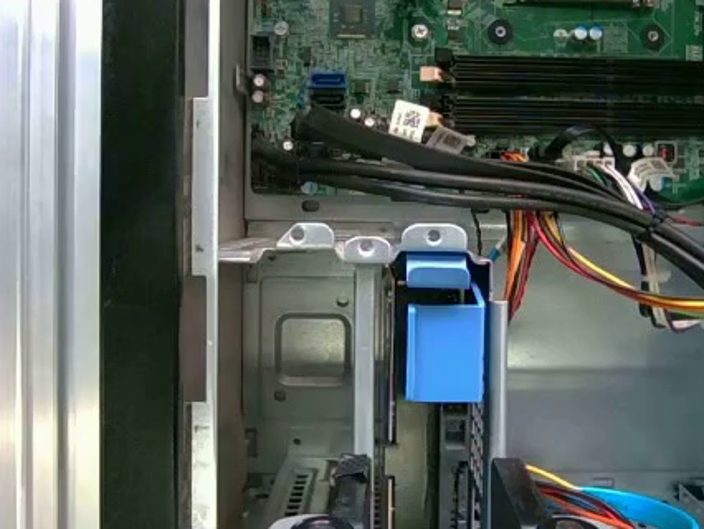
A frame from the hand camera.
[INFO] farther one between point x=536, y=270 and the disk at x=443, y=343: point x=536, y=270
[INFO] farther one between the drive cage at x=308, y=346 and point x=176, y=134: drive cage at x=308, y=346
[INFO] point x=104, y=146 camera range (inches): 6.2
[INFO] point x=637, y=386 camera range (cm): 33.3
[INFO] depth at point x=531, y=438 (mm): 336
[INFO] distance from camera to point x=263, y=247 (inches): 7.1
